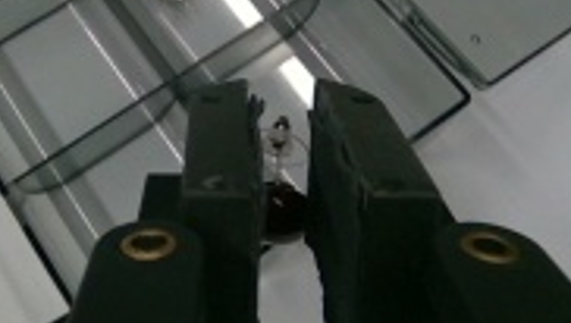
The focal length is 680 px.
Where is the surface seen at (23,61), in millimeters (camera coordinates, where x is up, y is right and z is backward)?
(36, -95, -235)

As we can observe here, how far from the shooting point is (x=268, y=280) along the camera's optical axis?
0.732 feet

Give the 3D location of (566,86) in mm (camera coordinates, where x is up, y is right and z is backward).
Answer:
(27, 98, -252)

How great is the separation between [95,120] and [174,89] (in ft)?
0.100

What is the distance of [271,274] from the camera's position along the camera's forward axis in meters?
0.224

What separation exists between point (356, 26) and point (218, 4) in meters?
0.052

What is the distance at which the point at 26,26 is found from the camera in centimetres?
23.9

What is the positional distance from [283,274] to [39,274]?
78mm

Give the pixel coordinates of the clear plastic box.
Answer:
(174, 7)

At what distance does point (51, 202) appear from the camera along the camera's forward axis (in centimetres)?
22.3

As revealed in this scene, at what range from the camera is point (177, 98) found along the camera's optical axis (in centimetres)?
23.2

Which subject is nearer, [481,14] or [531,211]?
[531,211]

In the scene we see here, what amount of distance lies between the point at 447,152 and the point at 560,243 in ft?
0.147

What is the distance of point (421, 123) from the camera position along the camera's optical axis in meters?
0.233

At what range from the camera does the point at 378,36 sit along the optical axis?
223mm

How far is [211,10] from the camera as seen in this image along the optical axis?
246mm
